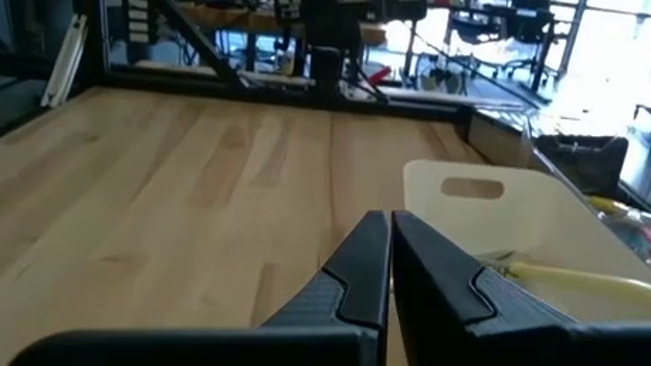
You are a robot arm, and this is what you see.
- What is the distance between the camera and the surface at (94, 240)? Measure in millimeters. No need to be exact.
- 384 mm
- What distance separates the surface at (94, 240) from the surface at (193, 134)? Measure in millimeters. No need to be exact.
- 245 mm
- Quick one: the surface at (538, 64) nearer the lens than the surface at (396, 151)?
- Nope
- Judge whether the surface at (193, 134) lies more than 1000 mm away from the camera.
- Nope
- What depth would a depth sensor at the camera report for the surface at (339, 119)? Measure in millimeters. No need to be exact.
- 710 mm
